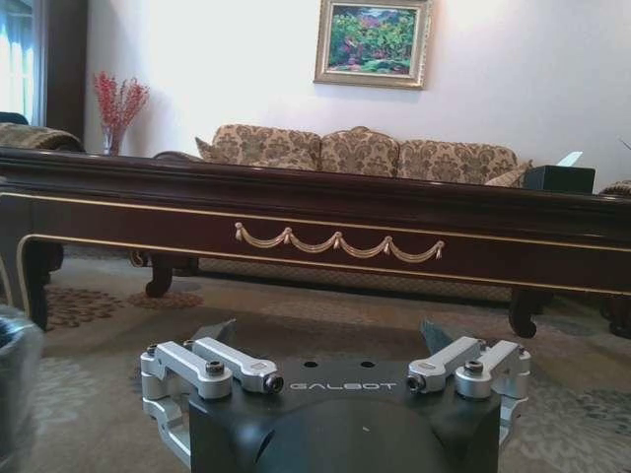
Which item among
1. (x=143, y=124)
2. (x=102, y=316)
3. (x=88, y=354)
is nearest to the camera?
(x=88, y=354)

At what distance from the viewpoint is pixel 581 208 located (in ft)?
2.60

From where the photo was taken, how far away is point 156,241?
0.91m

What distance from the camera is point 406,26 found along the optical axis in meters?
2.81

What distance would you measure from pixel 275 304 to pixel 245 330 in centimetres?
39.5

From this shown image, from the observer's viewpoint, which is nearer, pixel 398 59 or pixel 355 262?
pixel 355 262

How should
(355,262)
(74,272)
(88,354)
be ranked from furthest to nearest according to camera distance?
(74,272), (88,354), (355,262)

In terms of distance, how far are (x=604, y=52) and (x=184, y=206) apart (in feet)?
10.58

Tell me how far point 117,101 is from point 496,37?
2.83 meters

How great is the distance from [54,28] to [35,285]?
102.46 inches

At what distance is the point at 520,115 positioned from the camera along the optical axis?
2.79 m

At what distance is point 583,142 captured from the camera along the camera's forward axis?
2.77m

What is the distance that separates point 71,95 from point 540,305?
3446 mm

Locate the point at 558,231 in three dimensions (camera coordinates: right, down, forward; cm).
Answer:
(52.5, -1.7, 81.7)

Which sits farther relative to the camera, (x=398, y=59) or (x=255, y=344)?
(x=398, y=59)

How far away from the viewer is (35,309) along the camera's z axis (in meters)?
0.96

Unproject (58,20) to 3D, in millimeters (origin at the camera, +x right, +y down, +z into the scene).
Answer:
(-1800, -1559, 2726)

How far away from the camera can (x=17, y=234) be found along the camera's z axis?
36.75 inches

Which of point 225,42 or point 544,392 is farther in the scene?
point 225,42

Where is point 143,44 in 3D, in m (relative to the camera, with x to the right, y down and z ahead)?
(-1.318, -1.523, 3.004)

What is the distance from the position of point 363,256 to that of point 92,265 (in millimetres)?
1875

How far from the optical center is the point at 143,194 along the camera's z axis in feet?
2.92

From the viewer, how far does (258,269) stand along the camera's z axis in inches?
82.01
